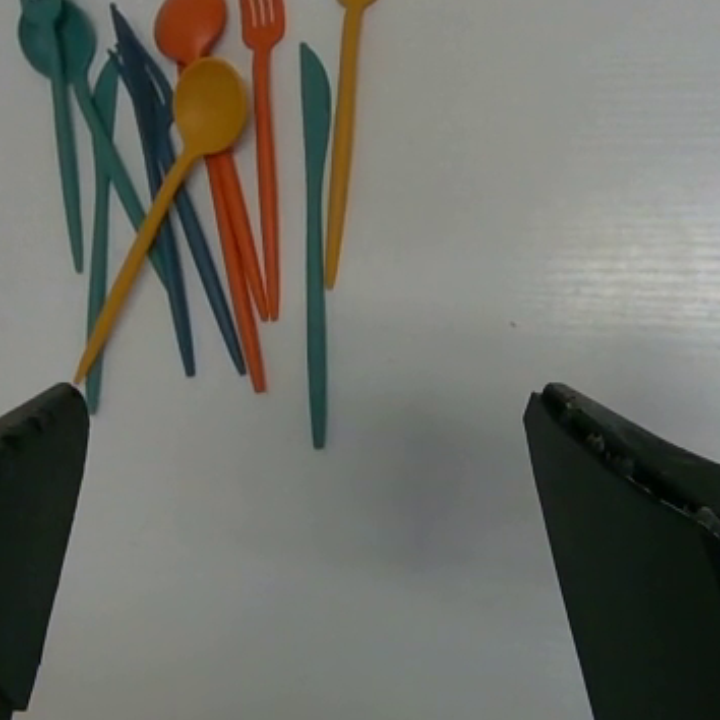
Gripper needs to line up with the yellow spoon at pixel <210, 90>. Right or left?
left
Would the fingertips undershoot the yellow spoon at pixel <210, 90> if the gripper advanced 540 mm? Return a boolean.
False
